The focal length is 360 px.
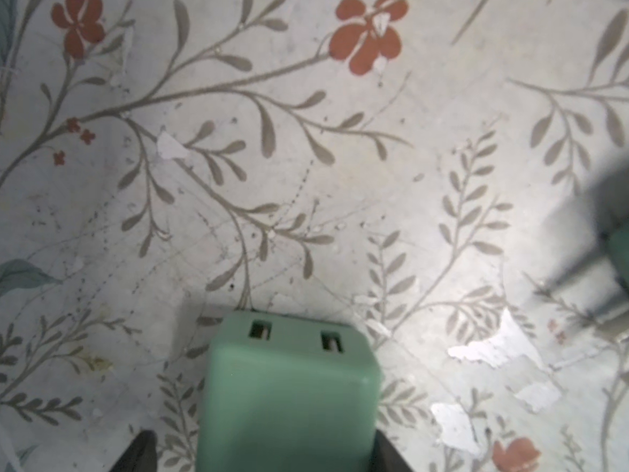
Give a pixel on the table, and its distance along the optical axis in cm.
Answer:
(299,147), 9.7 cm

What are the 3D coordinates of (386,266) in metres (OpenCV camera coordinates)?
(0.019, 0.008, 0.102)

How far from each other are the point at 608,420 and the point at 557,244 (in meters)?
0.049

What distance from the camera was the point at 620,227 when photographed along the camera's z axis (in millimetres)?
99

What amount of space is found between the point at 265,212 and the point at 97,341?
65mm

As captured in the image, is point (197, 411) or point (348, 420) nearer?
point (348, 420)

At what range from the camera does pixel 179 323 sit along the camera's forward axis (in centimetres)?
10.2

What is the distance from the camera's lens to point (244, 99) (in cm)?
9.4

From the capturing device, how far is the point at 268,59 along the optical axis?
93 mm

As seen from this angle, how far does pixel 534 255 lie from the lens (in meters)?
0.103

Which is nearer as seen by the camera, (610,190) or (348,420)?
(348,420)

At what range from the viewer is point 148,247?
9.9 cm

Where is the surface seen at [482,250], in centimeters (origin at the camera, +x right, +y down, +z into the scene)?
(4.3, 0.4, 10.3)

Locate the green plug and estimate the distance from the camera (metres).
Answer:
(286, 413), 0.079 metres

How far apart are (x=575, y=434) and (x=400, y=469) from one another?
0.062 metres

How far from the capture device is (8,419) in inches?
4.12

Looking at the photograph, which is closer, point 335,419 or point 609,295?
point 335,419

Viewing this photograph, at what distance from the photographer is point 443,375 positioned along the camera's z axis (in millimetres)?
108
